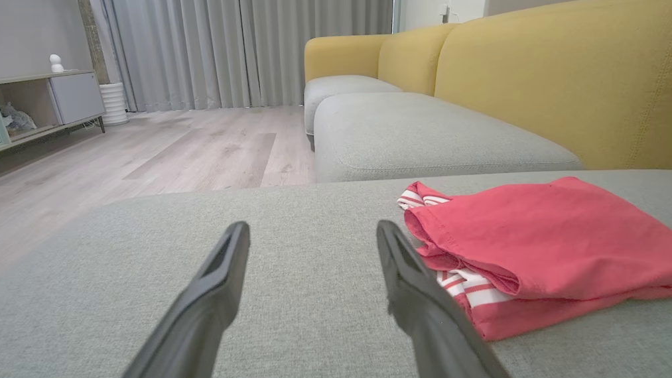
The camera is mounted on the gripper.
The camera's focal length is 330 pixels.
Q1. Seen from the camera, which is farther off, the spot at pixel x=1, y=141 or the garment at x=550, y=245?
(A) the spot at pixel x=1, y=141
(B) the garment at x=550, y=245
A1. A

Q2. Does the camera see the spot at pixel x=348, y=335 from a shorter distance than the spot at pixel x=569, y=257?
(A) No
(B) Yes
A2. B

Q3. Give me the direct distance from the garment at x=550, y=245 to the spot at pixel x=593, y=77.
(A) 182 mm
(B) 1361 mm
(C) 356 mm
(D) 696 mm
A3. D

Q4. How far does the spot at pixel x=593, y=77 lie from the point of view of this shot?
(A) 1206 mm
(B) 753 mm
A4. B

